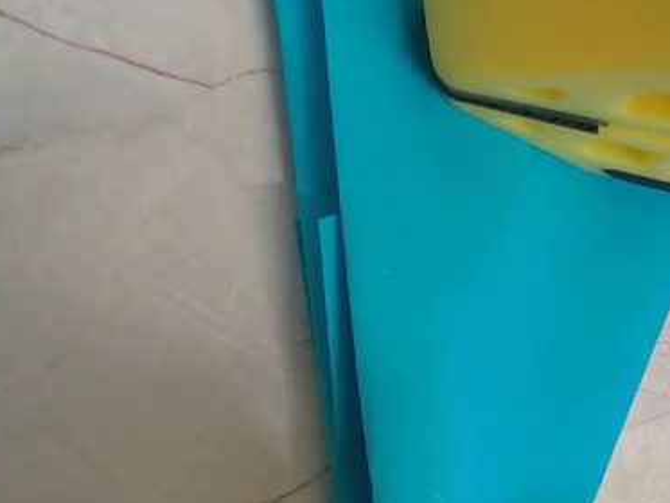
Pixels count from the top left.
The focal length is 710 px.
[INFO] farther of point (52, 279) and point (502, 299): Point (502, 299).
[INFO] measured depth of point (329, 0): 9 centimetres.
[INFO] distance from camera to point (90, 358): 7 centimetres.
[INFO] point (148, 101) distance to camera: 8 centimetres.
[INFO] lens-to-point (254, 324) distance: 8 centimetres.
